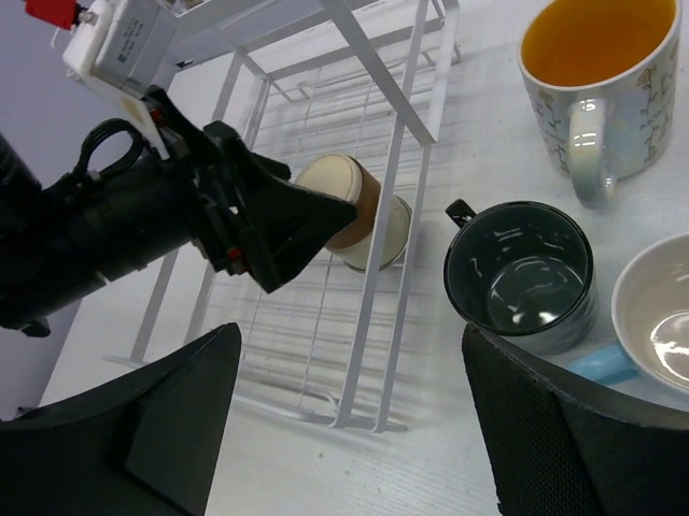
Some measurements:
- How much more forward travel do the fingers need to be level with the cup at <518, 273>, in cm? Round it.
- 13 cm
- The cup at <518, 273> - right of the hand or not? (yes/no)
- yes
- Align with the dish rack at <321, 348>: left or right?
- left
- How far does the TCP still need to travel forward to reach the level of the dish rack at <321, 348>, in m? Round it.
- 0.13 m
